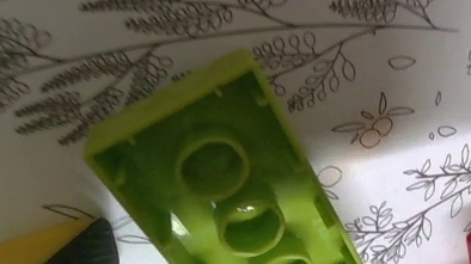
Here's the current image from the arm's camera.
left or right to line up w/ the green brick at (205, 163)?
Left.
